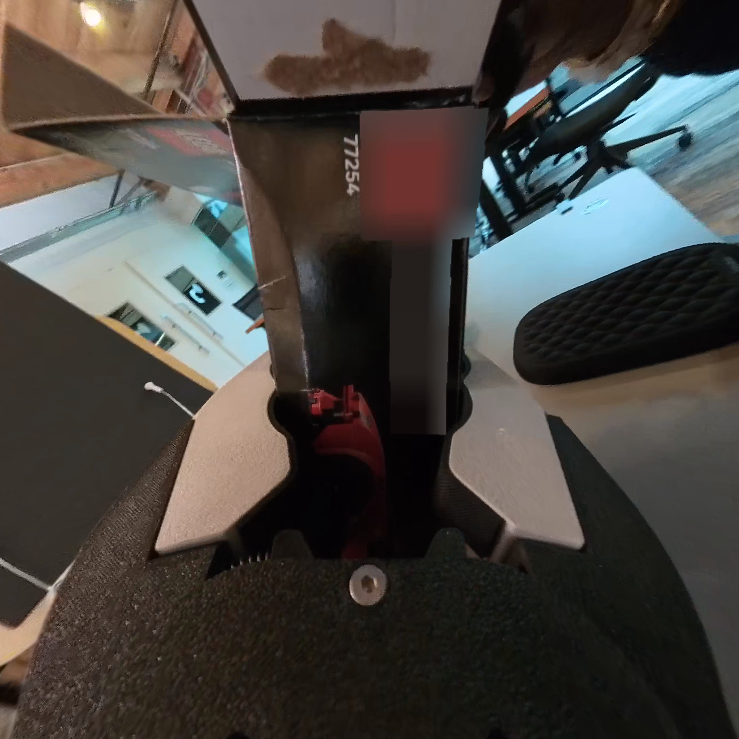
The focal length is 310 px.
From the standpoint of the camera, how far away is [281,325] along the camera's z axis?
0.08 metres

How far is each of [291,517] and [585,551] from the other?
6.1 centimetres

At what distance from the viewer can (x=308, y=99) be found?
0.214ft

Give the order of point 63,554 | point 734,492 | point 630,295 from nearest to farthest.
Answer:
point 734,492 < point 630,295 < point 63,554

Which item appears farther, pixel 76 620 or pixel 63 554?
pixel 63 554

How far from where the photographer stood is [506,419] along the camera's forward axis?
0.09 meters

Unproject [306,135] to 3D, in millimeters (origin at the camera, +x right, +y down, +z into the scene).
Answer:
(-14, -51, 68)

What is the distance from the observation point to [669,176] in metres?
1.59

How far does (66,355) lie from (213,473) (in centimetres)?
47.1

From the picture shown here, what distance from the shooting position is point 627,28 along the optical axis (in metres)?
0.14

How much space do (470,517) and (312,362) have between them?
0.06m

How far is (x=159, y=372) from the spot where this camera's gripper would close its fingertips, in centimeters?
42.0

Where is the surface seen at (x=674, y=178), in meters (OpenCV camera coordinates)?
(1.522, -0.955, 1.549)

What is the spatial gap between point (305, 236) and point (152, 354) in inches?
18.74

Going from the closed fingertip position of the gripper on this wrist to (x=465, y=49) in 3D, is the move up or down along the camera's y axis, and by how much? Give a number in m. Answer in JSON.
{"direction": "up", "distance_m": 0.050}

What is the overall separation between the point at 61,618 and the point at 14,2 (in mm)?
4342

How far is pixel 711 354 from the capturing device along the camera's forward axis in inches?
8.63

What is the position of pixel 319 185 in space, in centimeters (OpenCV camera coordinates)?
(-1.1, -4.2, 7.1)

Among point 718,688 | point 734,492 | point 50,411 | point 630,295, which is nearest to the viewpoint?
point 718,688

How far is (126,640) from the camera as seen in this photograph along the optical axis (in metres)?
0.05

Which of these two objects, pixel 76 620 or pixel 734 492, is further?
pixel 734 492

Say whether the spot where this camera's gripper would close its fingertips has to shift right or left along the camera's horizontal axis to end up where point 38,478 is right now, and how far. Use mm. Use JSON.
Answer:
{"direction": "left", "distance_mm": 348}

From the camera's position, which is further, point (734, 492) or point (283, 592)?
point (734, 492)

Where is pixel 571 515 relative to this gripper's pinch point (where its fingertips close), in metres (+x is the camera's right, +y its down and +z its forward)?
(0.041, 0.038, -0.081)

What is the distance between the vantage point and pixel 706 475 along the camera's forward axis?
0.579 feet

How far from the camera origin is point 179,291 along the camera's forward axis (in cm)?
480.5

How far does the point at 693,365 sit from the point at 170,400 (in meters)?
0.55
